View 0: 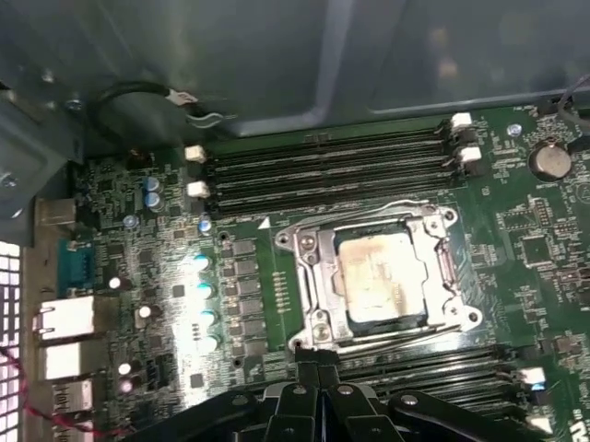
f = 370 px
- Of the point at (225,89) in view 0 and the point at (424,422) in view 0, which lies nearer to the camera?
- The point at (424,422) in view 0.
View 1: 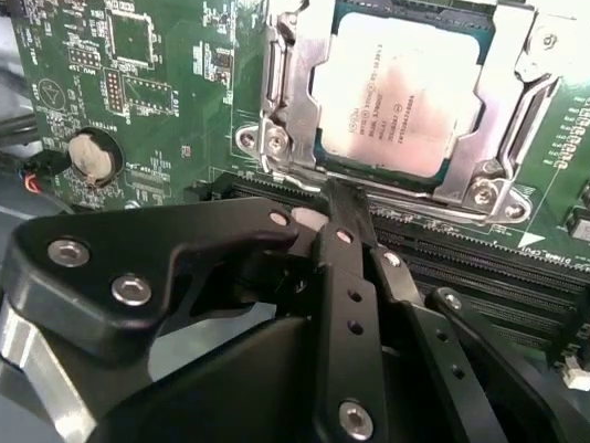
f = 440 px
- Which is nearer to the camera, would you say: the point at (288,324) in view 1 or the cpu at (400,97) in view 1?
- The point at (288,324) in view 1.
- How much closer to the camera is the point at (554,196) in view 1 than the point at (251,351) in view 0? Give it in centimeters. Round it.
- 5 cm.
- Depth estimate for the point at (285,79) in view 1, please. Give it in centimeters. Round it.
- About 14 cm.
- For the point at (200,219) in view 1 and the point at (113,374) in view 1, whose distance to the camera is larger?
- The point at (200,219) in view 1.
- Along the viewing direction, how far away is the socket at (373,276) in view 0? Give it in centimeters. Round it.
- About 19 cm.
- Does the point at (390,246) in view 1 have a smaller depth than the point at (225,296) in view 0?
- Yes.
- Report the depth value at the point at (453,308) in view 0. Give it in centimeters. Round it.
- About 19 cm.
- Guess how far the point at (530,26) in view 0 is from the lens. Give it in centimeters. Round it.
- About 16 cm.
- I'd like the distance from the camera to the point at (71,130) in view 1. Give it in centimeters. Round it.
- About 19 cm.
